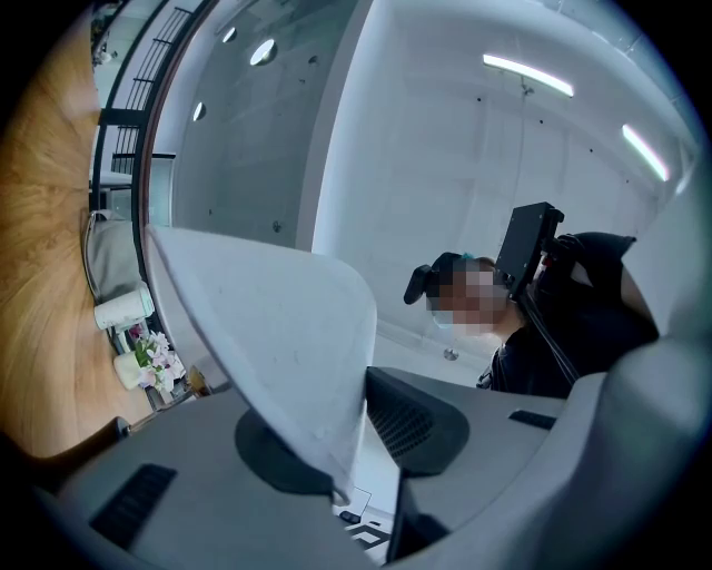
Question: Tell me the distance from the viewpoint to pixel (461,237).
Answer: Approx. 6.4 ft.

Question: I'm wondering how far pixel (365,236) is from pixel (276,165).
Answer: Approx. 5.9 ft.

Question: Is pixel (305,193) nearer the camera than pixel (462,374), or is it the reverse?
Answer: Pixel (305,193).

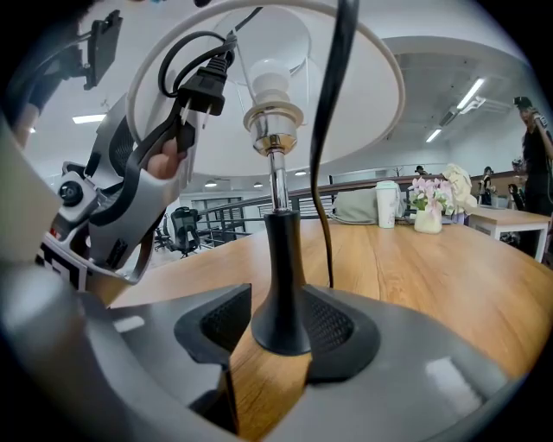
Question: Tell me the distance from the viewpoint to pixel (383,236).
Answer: Approx. 1.2 ft.

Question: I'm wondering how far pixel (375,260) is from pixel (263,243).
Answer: Approx. 1.2 ft.

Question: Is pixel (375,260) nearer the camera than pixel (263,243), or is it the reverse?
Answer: Pixel (375,260).

